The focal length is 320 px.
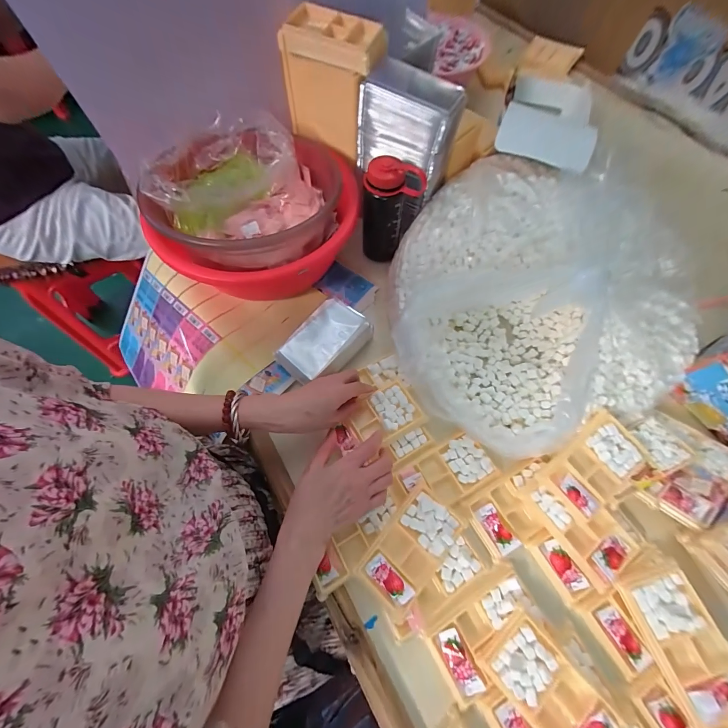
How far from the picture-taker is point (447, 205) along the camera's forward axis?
1.668 ft

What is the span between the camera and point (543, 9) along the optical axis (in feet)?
3.224

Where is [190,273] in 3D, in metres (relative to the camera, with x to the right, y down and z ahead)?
(-0.235, -0.123, 0.432)

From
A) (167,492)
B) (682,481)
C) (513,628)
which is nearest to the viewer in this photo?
(167,492)

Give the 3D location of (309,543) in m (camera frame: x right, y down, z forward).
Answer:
(-0.056, 0.185, 0.328)

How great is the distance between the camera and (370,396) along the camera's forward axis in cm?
46.0

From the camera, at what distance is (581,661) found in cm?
34.9

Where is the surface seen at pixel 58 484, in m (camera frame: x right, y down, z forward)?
(-0.176, 0.069, 0.184)

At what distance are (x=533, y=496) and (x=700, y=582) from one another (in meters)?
0.210

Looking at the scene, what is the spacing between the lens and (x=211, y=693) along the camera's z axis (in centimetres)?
21.1

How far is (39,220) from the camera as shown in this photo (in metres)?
0.708

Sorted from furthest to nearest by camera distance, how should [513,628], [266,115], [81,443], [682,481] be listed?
[266,115]
[682,481]
[513,628]
[81,443]

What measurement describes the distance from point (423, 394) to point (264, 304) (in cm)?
30.8

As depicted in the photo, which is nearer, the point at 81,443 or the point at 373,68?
the point at 81,443

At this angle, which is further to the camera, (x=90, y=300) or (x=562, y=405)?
(x=90, y=300)

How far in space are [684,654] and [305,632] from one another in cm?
42.5

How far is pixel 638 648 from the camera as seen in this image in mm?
352

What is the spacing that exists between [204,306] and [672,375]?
0.716 metres

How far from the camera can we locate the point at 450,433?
46.0 centimetres

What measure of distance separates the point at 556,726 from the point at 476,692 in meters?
0.078

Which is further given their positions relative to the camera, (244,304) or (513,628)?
(244,304)

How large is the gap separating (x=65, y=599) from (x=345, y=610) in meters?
0.296

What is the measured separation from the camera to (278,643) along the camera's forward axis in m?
0.287
